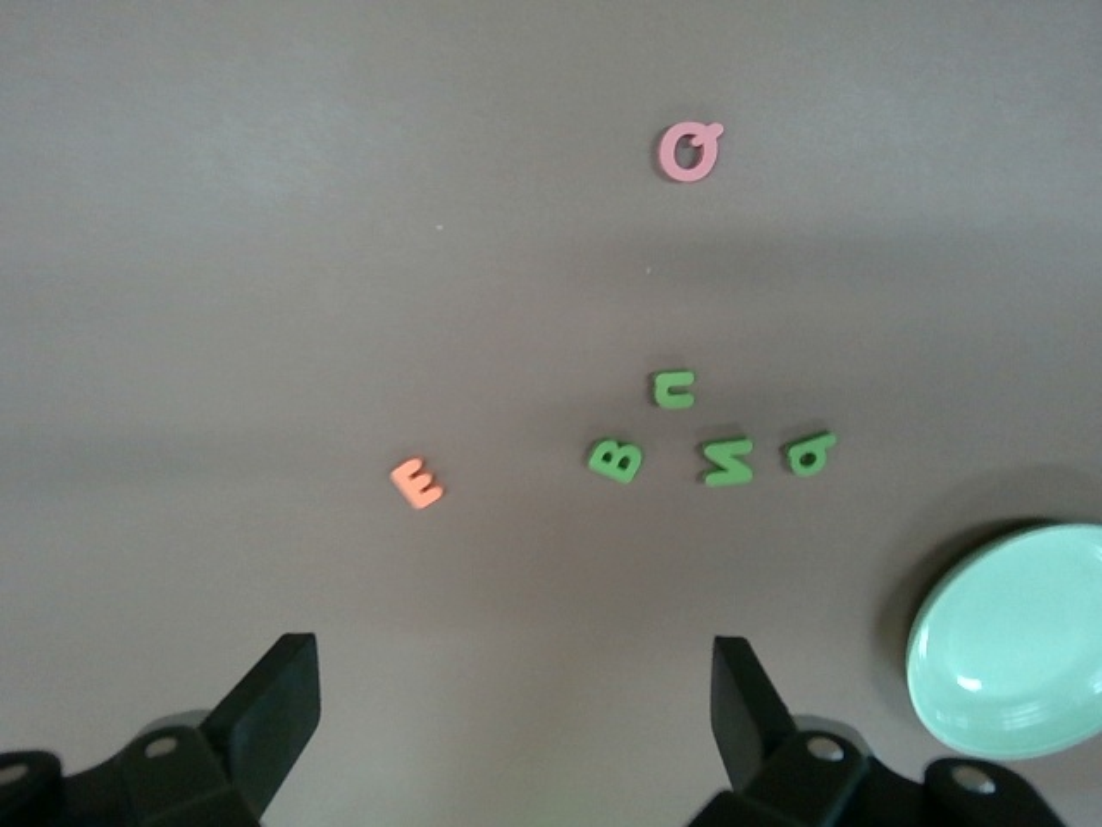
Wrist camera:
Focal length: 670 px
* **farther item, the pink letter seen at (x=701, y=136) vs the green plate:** The green plate.
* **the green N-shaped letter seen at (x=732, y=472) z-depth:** 443 millimetres.
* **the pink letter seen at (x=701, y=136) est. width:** 34 millimetres.
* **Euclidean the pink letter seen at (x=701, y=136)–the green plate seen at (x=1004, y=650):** 447 millimetres.
